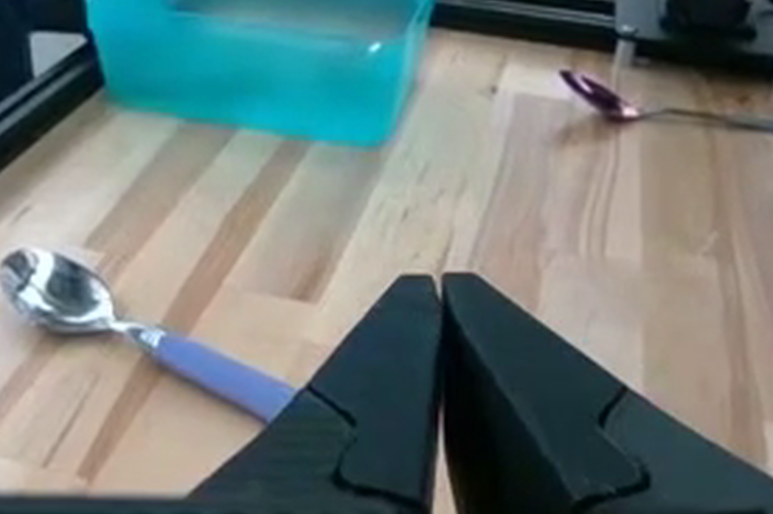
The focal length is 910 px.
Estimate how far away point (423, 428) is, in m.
0.068
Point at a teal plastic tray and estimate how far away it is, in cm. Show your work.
Location: (260, 35)
Opposite edges: (85, 12), (416, 62)
Size in pixels = √((416 − 85)² + (62 − 12)²) = 335 px
Physical size ≈ 18.8 cm
Distance from the camera = focal length × physical size / size in pixels = 910 × 18.8 / 335 = 51.1 cm
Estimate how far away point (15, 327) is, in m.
0.367
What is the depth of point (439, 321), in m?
0.090
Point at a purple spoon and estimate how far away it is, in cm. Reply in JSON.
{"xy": [695, 110], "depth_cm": 57.3}
